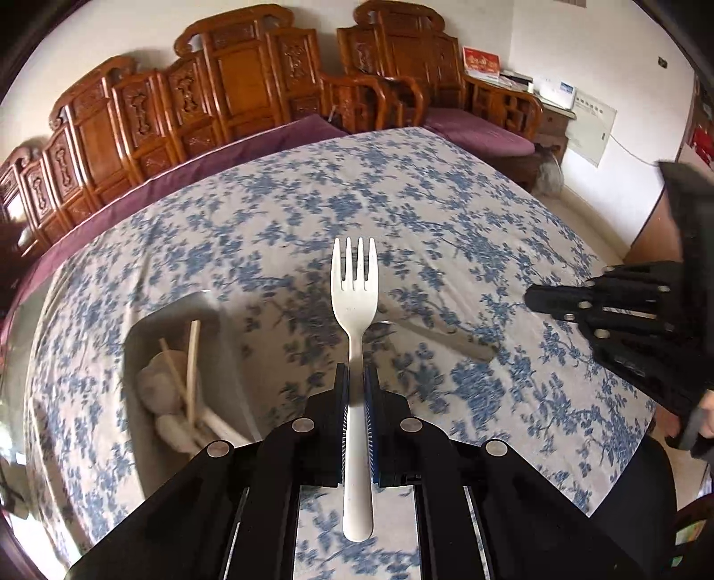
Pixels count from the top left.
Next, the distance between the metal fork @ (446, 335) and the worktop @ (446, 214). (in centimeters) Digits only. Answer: 20.5
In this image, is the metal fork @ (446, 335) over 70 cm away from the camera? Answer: No.
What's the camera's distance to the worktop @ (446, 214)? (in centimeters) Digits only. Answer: 37.7
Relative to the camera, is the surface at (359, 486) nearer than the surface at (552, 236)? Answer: Yes.
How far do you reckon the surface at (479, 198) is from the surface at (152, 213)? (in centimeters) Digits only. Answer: 63.8
